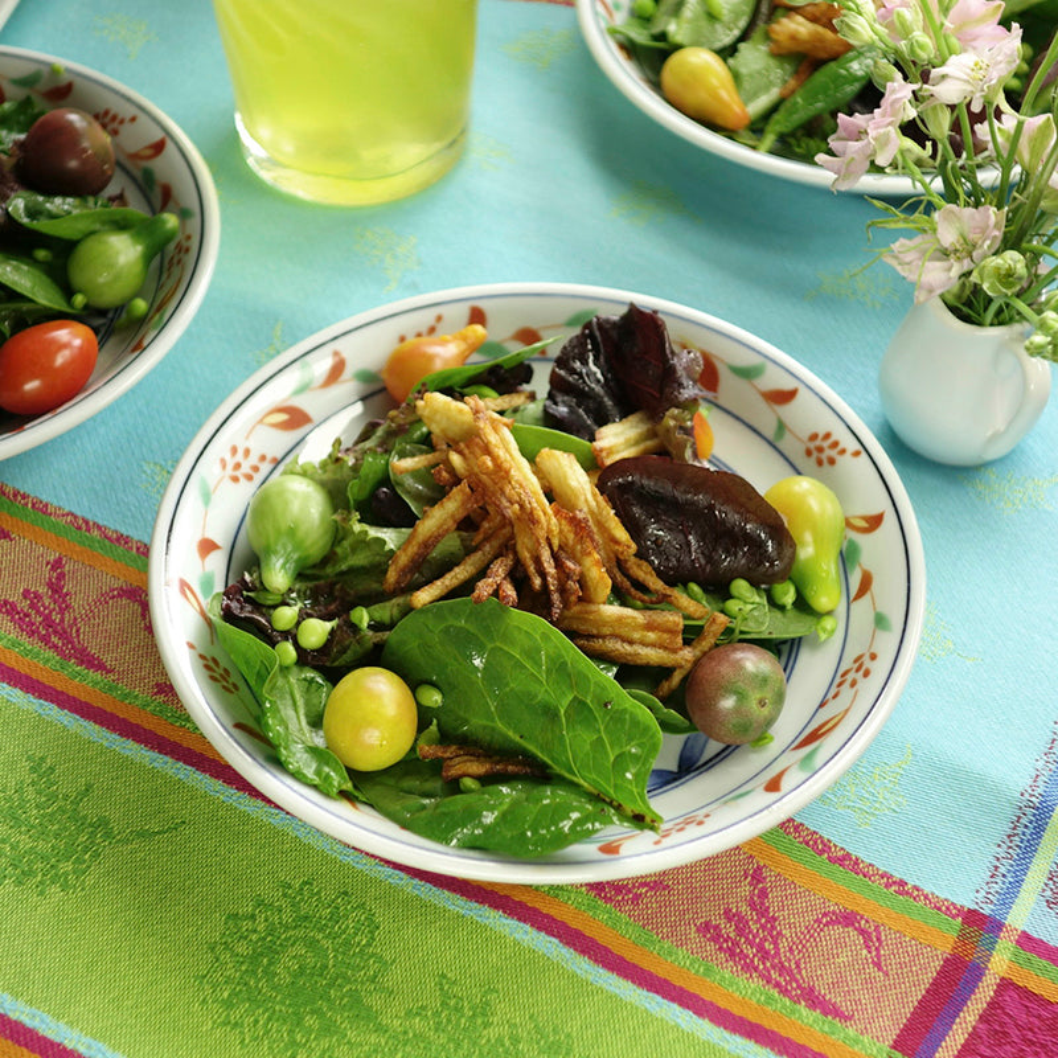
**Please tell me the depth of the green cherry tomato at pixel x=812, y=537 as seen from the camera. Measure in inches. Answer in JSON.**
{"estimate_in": 17.7}

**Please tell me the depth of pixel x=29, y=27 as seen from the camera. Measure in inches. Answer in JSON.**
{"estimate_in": 25.1}

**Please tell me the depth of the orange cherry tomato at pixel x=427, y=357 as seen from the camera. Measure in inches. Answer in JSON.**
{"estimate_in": 19.0}

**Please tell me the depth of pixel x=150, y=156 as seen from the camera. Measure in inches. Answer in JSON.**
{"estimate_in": 21.2}

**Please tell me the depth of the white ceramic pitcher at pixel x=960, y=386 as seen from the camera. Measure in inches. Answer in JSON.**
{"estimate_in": 19.0}

